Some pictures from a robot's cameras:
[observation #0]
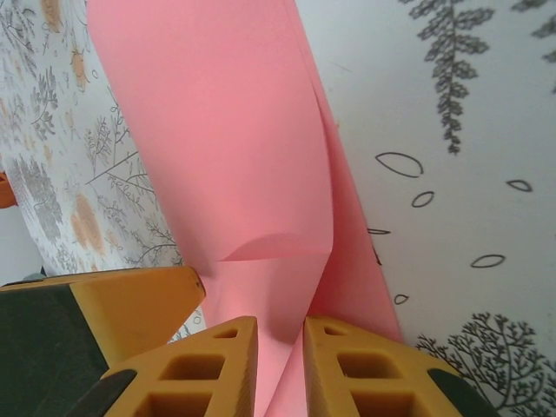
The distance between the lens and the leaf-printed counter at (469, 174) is 0.058 m.
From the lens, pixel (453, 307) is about 0.068 m away.
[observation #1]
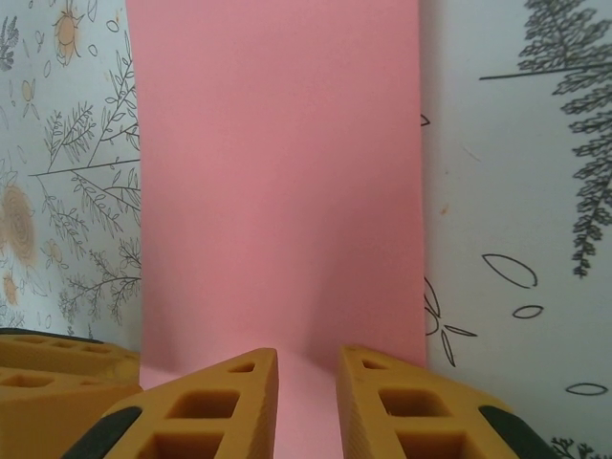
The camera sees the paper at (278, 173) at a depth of 0.096 m.
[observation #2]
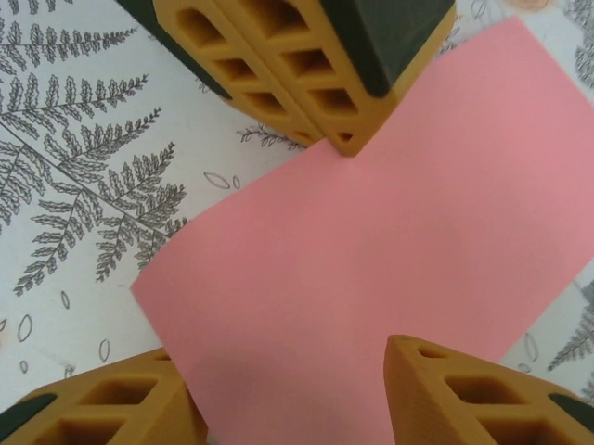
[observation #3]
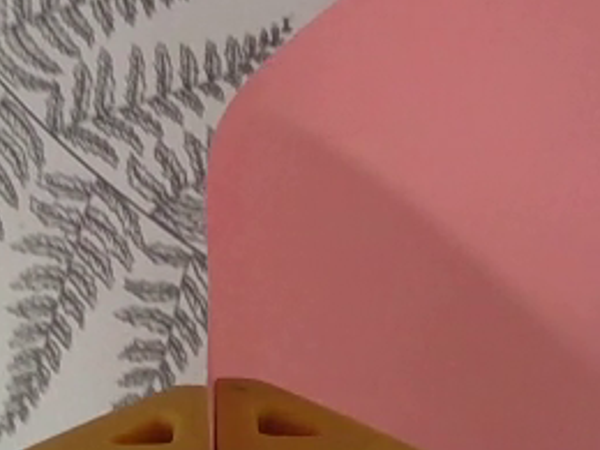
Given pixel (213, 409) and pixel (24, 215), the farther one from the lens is pixel (24, 215).
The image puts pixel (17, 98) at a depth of 0.159 m.
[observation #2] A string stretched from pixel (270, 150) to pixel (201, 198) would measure 0.029 m.
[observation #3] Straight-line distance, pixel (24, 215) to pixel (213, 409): 0.081 m.
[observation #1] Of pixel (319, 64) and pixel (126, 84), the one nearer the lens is pixel (319, 64).
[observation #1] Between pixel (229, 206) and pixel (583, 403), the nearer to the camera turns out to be pixel (583, 403).
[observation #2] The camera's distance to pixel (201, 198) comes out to 0.119 m.
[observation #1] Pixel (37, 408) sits 0.086 m from the camera.
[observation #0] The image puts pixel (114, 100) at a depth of 0.152 m.
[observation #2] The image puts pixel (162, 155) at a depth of 0.119 m.
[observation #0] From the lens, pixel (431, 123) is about 0.060 m away.
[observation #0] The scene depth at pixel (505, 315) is 0.061 m.
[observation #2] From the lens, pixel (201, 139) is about 0.123 m away.
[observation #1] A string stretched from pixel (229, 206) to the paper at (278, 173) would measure 0.021 m.
